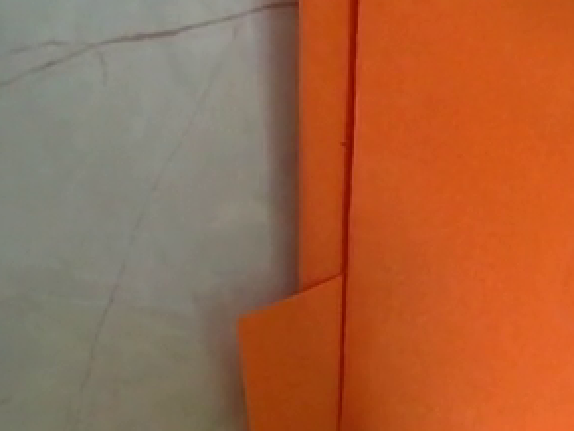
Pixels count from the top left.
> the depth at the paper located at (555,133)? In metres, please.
0.10
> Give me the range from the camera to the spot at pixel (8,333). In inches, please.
3
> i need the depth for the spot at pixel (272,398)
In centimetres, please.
8
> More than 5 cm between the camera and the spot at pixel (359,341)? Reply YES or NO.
YES
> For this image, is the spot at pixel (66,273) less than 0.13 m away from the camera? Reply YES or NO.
YES
